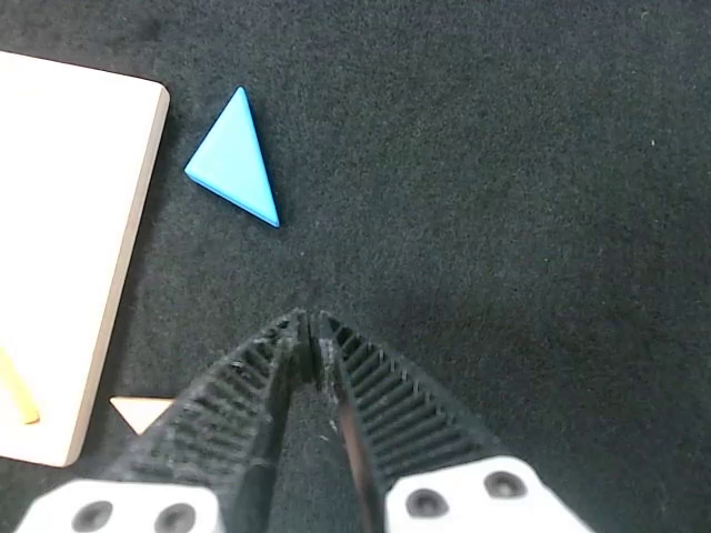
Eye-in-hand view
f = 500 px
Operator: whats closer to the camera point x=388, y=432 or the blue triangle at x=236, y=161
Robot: point x=388, y=432
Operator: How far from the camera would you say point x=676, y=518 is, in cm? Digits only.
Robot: 15.7
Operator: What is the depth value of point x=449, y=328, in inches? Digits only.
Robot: 6.4
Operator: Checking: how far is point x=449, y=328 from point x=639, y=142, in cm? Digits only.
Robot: 9.4
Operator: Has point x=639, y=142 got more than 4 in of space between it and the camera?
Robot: Yes.
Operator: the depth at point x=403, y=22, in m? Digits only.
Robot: 0.181
